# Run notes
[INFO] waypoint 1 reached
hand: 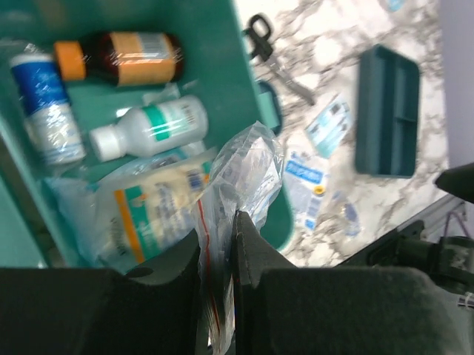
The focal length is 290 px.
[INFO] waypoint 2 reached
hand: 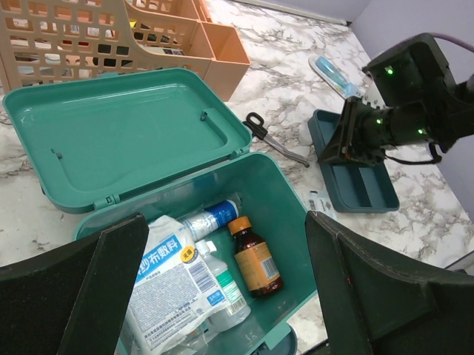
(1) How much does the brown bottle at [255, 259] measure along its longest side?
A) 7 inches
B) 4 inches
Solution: B
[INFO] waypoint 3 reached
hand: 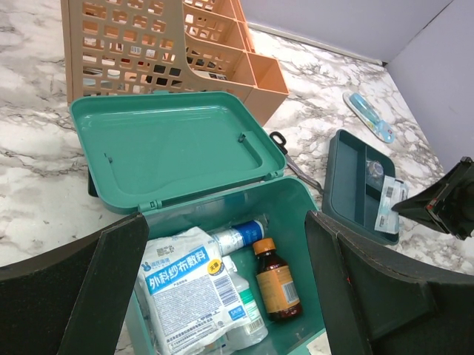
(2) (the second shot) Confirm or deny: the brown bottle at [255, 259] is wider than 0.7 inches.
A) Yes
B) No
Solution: A
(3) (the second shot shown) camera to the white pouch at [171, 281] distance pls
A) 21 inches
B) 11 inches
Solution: B
